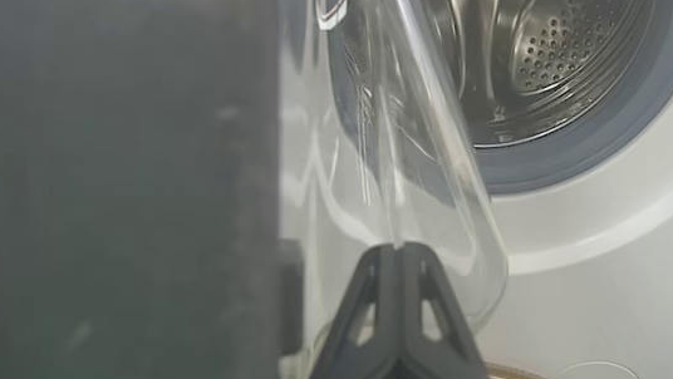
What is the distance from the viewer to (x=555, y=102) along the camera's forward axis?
514mm

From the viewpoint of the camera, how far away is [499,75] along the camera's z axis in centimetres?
51.8

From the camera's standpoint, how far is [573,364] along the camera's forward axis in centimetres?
61.1

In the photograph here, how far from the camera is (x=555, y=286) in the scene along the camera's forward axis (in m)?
0.56

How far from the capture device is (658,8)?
0.45 m

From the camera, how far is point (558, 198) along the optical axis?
540 mm

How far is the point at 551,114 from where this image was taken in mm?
518
